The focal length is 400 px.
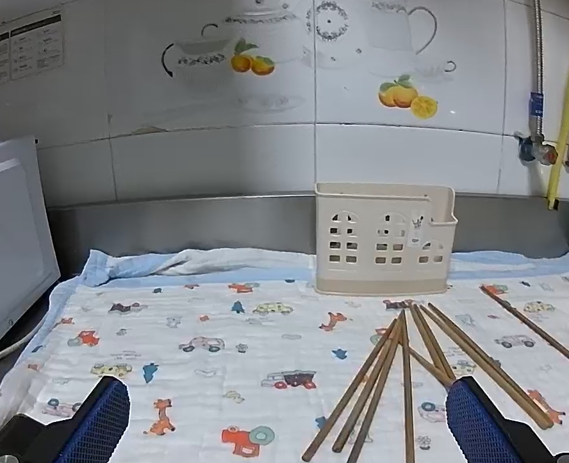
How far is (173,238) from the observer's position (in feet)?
2.037

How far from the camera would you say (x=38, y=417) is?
0.300m

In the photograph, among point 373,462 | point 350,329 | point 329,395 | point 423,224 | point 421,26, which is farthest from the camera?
point 421,26

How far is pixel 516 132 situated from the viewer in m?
0.600

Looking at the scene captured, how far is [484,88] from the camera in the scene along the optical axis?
576mm

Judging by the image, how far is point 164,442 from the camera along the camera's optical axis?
29.1 centimetres

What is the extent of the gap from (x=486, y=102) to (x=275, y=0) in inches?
14.96

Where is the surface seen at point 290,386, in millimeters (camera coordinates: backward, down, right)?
(-366, 151, 6)

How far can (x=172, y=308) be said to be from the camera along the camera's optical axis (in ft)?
1.662

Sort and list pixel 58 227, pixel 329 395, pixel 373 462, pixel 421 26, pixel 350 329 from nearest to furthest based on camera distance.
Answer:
pixel 373 462
pixel 329 395
pixel 350 329
pixel 421 26
pixel 58 227

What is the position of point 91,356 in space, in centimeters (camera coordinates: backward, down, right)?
(-40.2, 14.1, -22.5)

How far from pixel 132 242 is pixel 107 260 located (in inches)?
2.07

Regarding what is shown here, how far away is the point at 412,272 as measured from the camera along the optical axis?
52.2cm

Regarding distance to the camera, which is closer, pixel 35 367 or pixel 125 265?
pixel 35 367

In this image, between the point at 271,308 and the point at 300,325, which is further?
the point at 271,308

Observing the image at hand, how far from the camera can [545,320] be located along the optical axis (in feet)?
1.459

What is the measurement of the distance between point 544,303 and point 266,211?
1.473ft

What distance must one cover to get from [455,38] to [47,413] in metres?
0.752

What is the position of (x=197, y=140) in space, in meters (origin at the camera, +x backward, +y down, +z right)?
(-0.600, -0.145, -0.136)

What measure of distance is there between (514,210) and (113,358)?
2.198 feet

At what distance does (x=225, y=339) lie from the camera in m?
0.442

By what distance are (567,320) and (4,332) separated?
77.4 cm
